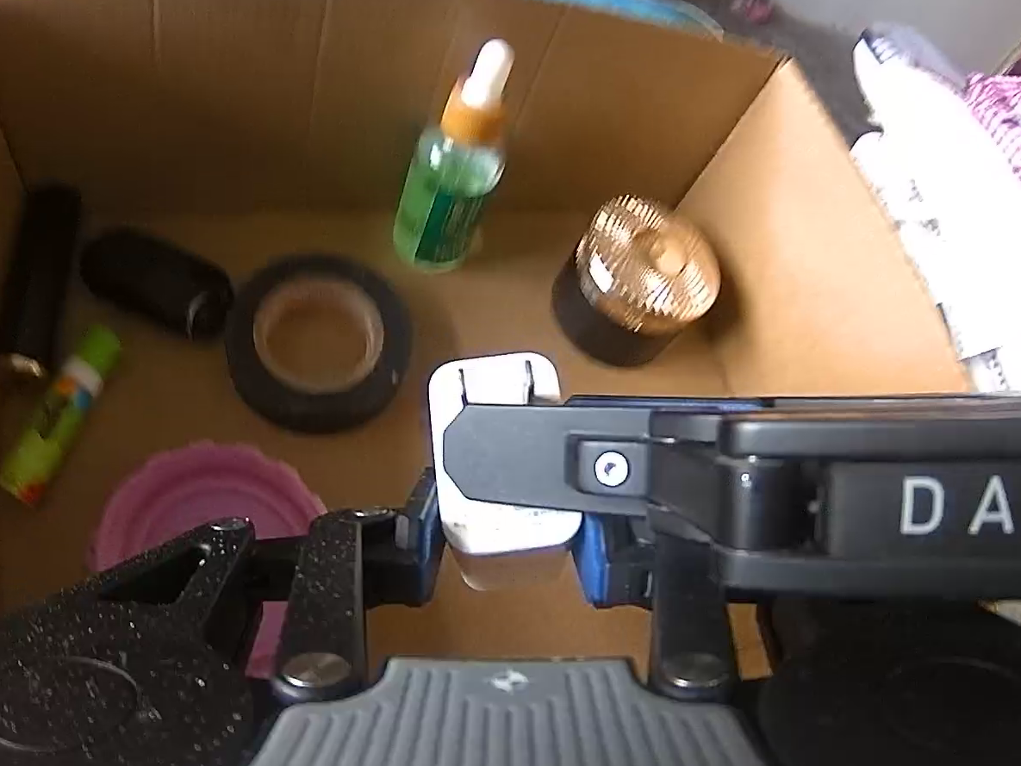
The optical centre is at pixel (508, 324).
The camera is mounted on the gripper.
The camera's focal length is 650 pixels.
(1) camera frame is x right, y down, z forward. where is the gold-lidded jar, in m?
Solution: (0.053, -0.023, 0.242)
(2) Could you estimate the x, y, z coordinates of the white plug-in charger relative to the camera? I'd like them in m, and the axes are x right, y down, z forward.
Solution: (0.001, 0.035, 0.112)
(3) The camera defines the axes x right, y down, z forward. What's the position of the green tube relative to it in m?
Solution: (-0.145, 0.026, 0.174)
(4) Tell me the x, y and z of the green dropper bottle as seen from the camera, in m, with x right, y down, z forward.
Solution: (-0.020, -0.054, 0.229)
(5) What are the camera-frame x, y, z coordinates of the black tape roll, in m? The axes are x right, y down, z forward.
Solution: (-0.069, 0.004, 0.227)
